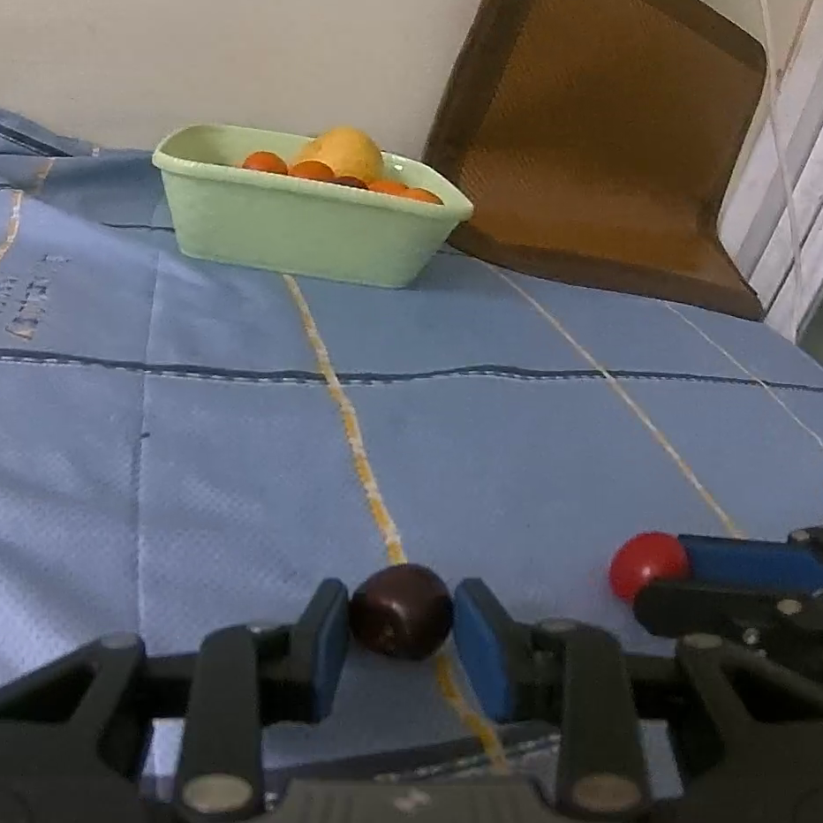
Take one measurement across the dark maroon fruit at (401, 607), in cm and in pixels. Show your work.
Actual size ≈ 2.3 cm
Edge pixels: (401, 564), (401, 659)
Apparent size = 659 - 564 = 95 px
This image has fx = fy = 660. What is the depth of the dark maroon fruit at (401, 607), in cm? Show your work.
Distance from the camera = focal length × actual size / apparent size = 660 × 2.3 / 95 = 16.0 cm
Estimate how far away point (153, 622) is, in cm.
15.1
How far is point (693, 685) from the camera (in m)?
0.083
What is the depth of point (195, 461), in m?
0.202
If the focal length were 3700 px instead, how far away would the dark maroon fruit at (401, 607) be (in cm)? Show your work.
Distance from the camera = focal length × actual size / apparent size = 3700 × 2.3 / 95 = 89.6 cm
